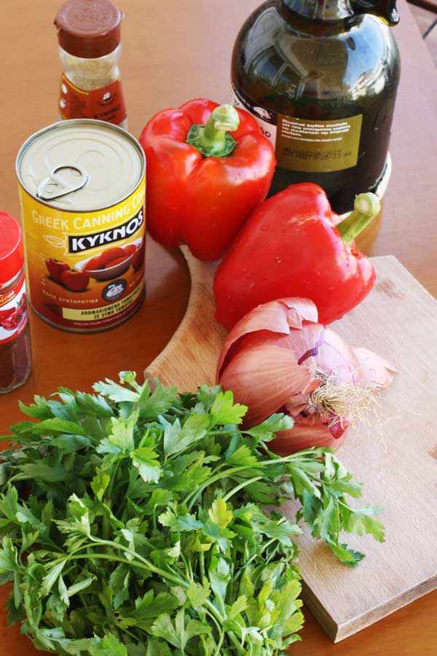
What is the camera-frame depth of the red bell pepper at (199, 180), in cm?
99.6
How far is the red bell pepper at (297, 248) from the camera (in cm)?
96.7
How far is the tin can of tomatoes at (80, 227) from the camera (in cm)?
94.5
